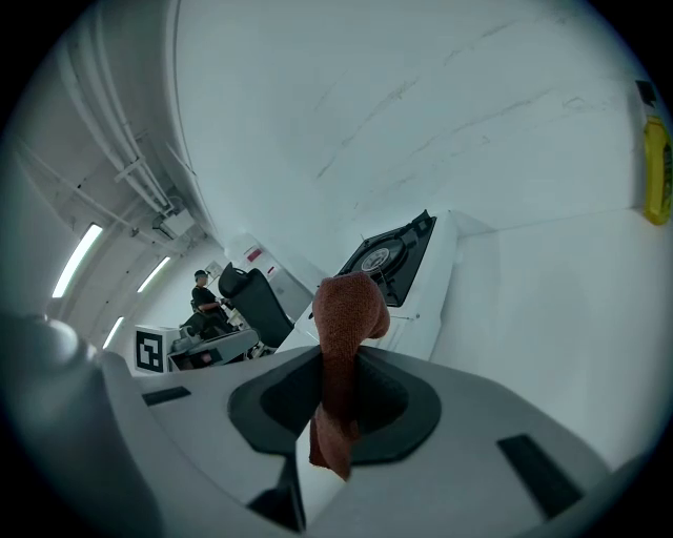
### Check the photo: how much farther is the cloth at (346,316) than pixel (281,371) (centimeters)? Just the number.
3.0

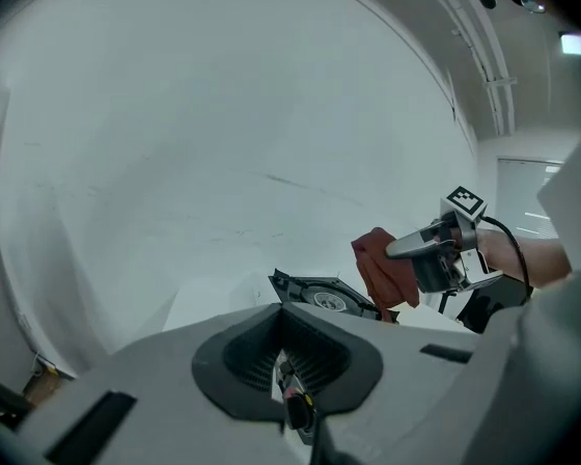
### Check the photo: how much farther is pixel (350,102) than pixel (396,251) (centimeters)? Just the number.
15.7

